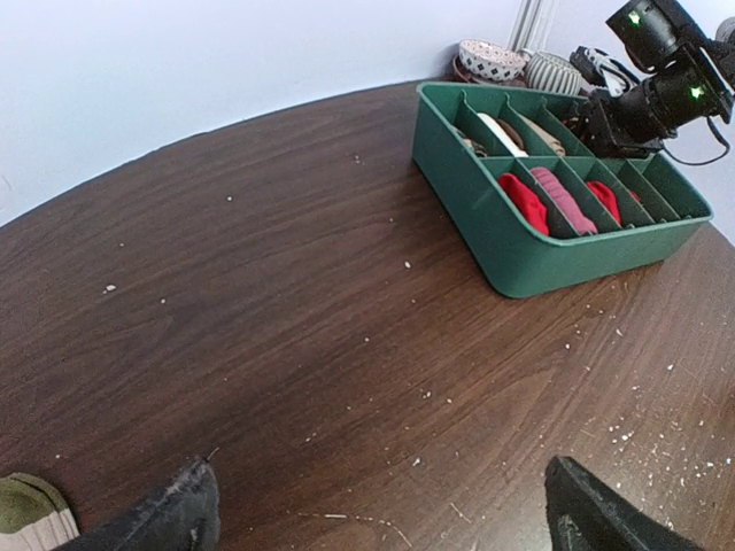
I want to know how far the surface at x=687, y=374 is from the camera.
Estimated at 0.287 m.
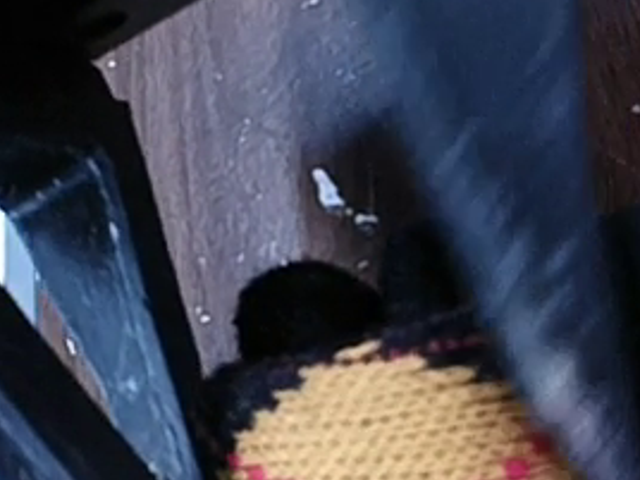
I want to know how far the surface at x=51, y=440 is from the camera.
Estimated at 0.070 m.
